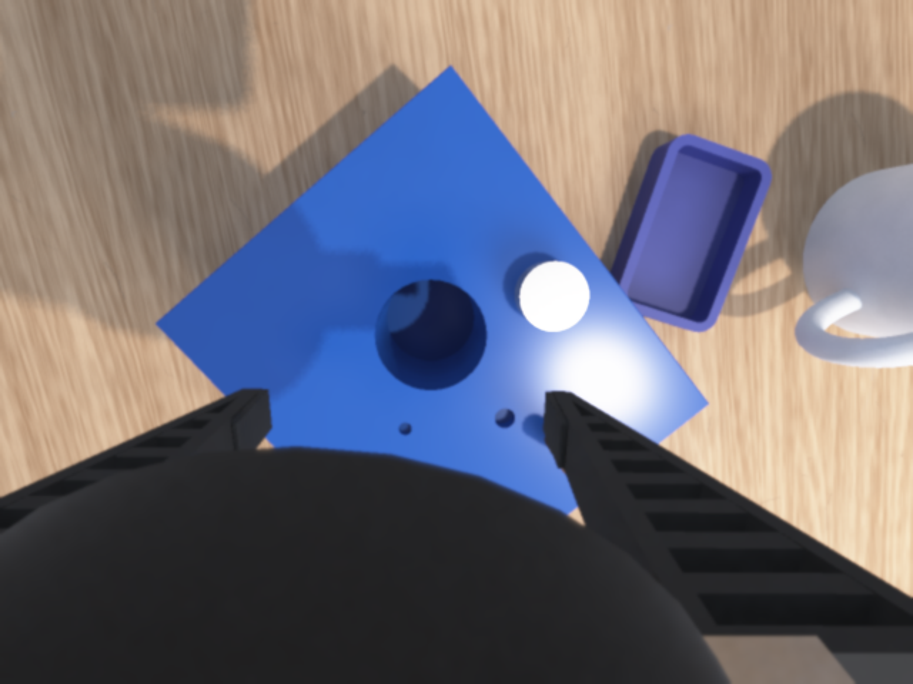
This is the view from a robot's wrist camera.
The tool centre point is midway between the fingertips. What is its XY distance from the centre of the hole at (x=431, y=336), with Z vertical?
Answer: 0.012 meters
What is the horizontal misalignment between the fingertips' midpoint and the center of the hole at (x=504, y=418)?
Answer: 0.037 meters
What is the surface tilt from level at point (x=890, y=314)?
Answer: 90 deg
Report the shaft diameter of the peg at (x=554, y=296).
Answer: 0.022 meters
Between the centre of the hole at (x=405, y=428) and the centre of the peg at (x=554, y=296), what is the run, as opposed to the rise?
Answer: 0.067 meters
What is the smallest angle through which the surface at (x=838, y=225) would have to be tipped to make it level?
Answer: 90 deg
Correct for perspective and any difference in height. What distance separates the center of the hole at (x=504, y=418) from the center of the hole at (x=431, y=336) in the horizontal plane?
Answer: 0.039 meters
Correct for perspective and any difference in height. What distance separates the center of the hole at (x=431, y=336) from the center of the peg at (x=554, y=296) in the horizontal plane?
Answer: 0.042 meters
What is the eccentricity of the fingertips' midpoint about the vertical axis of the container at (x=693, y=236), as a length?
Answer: 0.123 meters
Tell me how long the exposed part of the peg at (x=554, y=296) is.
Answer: 0.011 meters
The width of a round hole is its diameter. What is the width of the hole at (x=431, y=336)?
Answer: 0.038 meters
